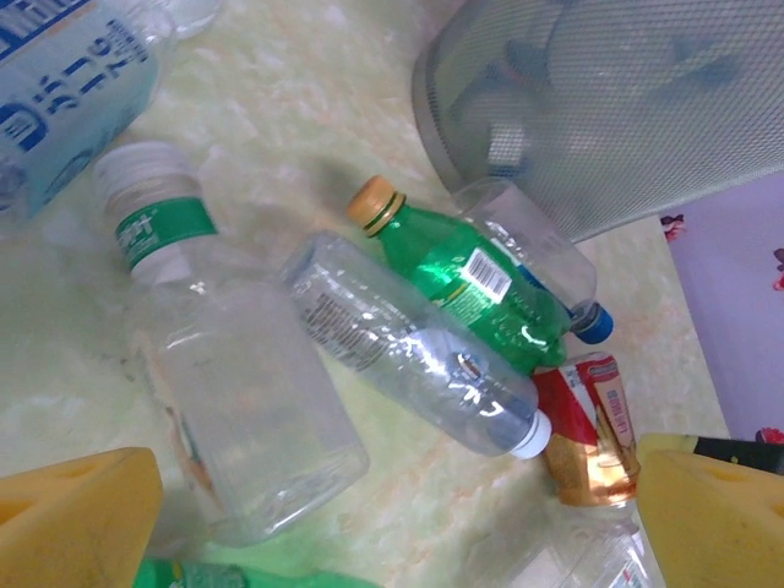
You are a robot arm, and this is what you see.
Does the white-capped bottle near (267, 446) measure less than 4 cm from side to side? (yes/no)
no
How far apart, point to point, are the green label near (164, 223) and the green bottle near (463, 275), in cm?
15.1 cm
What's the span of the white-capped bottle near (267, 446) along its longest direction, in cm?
15.9 cm
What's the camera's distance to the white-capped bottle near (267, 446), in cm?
16.8 cm
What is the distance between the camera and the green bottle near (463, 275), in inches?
10.4 in
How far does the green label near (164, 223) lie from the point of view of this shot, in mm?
189 mm
